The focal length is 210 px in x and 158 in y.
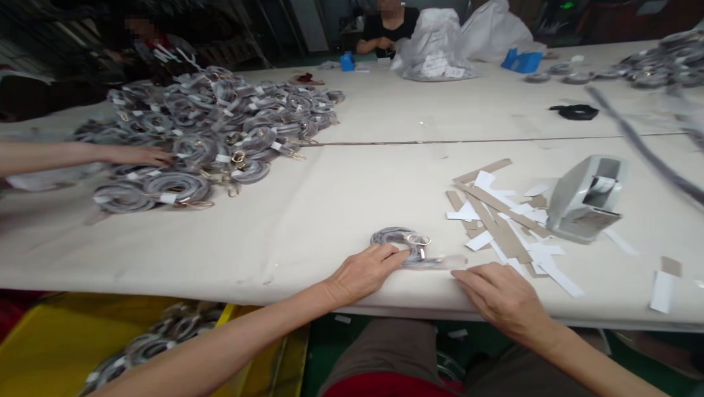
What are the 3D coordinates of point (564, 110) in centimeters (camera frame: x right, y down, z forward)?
(69.6, -38.4, 57.7)

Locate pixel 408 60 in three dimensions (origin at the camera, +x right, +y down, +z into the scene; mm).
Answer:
(291, -938, 1032)

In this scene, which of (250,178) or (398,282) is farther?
(250,178)

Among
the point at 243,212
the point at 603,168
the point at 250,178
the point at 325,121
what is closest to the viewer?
the point at 603,168

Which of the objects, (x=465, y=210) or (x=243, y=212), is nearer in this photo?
(x=465, y=210)

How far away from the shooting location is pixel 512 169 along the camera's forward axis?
1.523 ft

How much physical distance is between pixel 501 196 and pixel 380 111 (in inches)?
25.62

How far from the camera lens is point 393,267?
328 mm

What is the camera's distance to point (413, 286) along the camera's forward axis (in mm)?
333

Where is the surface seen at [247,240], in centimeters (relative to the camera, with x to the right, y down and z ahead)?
(-20.5, 11.1, 47.2)

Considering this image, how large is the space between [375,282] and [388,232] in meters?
0.112

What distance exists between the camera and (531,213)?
1.202 feet

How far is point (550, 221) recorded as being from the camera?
341 mm

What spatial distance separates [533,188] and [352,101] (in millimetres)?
875

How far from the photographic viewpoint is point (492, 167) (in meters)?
0.480

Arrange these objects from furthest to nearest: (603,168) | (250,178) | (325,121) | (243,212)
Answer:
(325,121)
(250,178)
(243,212)
(603,168)

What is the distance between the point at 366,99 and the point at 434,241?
914mm

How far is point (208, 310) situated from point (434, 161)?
3.462 ft

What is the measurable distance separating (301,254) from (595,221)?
0.498 meters

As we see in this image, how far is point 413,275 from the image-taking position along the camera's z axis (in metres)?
0.334

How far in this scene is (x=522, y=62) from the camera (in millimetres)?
888

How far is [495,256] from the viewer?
32.9cm

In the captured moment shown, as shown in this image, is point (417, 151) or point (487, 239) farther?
point (417, 151)
